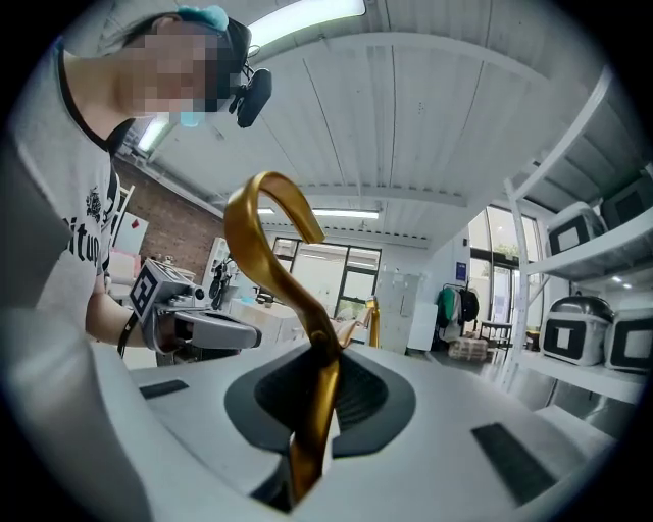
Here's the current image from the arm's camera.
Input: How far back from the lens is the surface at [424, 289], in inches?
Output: Looks like 123.0 inches.
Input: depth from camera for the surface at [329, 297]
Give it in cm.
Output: Around 397.2 centimeters.
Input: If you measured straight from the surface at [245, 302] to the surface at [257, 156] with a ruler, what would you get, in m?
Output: About 2.092 meters apart.
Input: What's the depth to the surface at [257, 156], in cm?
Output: Roughly 194.7 centimeters.
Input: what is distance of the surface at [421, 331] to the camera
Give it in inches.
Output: 104.0 inches.
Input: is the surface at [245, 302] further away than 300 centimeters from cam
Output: no
